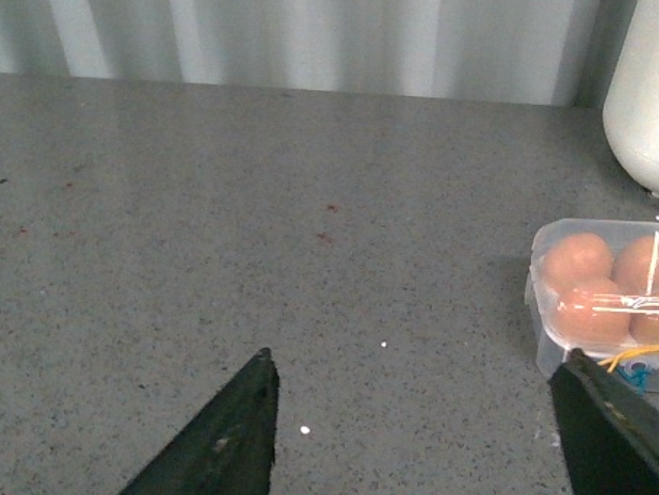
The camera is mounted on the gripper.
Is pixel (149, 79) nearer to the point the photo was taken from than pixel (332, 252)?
no
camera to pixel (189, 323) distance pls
38.7 cm
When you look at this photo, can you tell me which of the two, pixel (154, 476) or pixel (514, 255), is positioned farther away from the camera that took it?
pixel (514, 255)
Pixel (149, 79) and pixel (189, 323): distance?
50.0 cm
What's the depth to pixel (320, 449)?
30.6 cm
